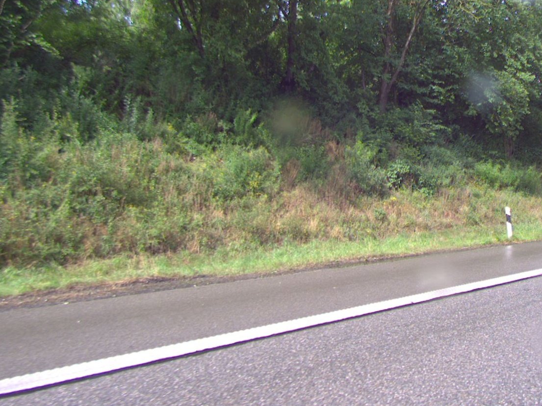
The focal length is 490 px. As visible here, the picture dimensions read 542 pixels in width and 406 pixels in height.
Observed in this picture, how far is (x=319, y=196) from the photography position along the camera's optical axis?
50.0 feet

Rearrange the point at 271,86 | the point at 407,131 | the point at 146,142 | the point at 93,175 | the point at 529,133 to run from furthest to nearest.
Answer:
the point at 529,133 > the point at 407,131 > the point at 271,86 > the point at 146,142 > the point at 93,175

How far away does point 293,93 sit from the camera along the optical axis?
19270mm

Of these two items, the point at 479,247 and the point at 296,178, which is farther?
the point at 296,178

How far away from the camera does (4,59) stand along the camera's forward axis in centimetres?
1362

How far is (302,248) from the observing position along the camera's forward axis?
12528 mm

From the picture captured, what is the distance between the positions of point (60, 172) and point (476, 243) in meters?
10.3

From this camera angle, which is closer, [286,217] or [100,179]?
[100,179]

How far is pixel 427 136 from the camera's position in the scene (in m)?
21.2

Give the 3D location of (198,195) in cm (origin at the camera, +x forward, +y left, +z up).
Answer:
(1263, 178, 19)

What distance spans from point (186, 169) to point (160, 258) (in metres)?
3.25

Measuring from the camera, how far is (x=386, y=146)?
18799 millimetres

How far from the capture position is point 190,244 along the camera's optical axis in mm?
11443

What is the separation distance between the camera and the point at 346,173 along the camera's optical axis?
1618 cm

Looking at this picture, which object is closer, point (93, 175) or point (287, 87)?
point (93, 175)

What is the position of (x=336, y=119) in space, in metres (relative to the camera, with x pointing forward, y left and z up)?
(19.66, -2.69, 3.29)

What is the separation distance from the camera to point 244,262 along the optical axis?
36.7ft

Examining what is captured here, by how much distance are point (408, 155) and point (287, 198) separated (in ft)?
24.1

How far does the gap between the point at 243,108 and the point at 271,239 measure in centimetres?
592

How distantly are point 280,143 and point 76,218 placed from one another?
7345 millimetres

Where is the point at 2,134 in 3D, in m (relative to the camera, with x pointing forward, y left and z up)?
(11.15, 5.59, 1.41)

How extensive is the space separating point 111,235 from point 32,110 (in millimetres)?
4690

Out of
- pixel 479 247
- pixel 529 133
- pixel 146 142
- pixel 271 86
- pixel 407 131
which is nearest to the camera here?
pixel 479 247
